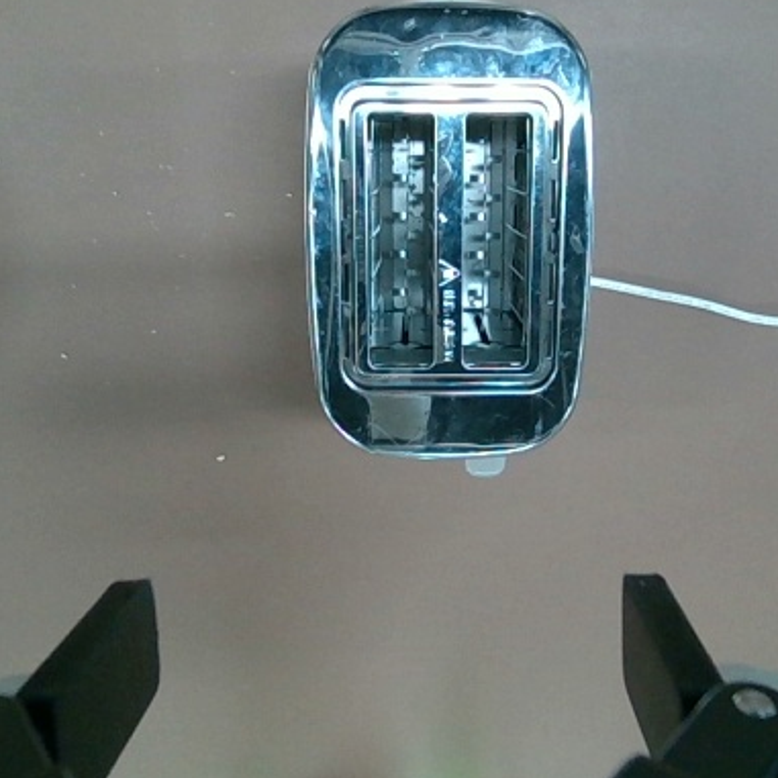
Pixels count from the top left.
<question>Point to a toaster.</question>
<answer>(450, 280)</answer>
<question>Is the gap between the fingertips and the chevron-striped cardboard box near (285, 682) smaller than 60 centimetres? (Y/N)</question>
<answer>I don't see any chevron-striped cardboard box in this image.</answer>
